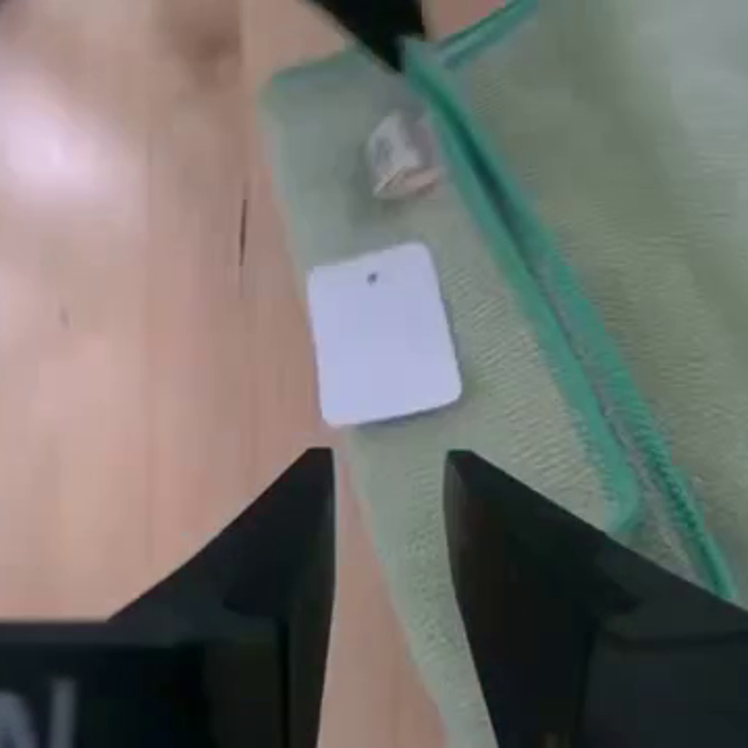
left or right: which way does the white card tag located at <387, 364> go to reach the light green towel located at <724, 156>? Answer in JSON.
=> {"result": "right"}
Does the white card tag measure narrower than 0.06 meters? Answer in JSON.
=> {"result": true}
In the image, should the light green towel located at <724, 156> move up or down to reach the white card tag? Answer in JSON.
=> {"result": "down"}
